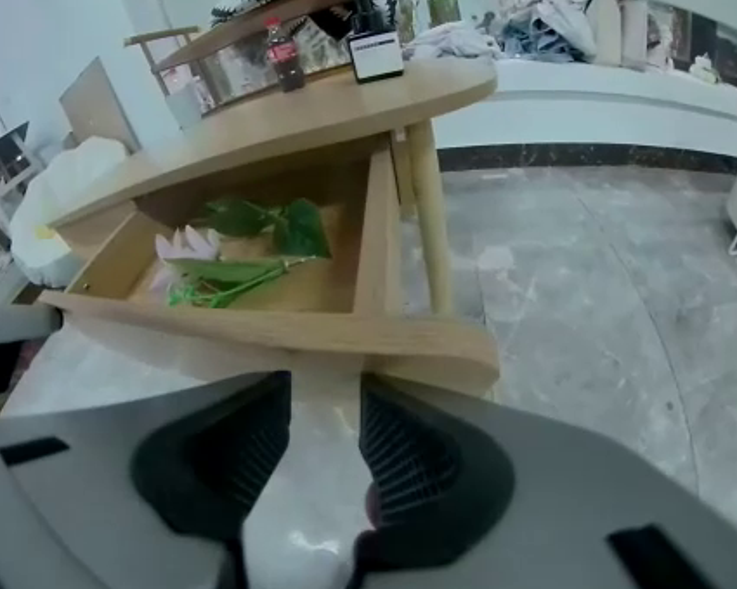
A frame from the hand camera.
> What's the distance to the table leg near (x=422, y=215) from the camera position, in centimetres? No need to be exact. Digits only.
32
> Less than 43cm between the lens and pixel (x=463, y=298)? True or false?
False
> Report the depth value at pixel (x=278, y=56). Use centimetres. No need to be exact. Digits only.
37
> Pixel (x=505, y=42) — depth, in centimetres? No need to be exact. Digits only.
71
